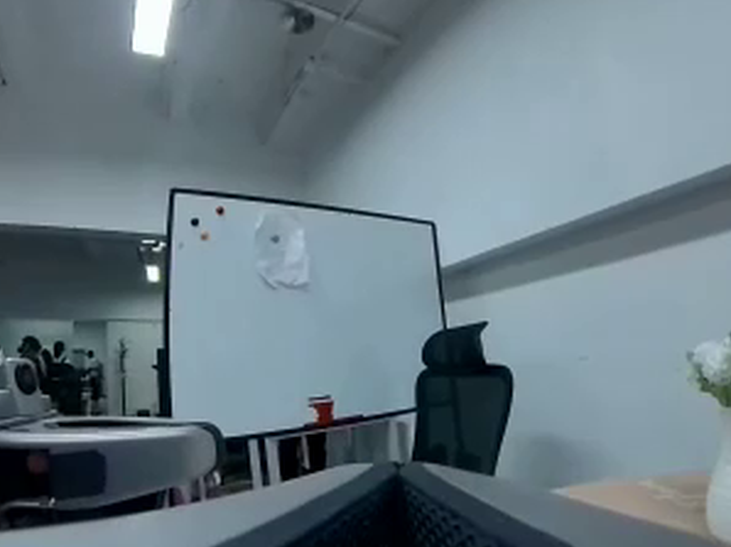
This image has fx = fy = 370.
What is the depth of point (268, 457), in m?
1.789
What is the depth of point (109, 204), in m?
2.446
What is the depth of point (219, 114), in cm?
302.3
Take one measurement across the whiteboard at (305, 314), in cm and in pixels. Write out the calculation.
Actual span ≈ 84.4 cm
Opposite edges: (305, 207), (305, 423)
Apparent span = 423 - 207 = 216 px
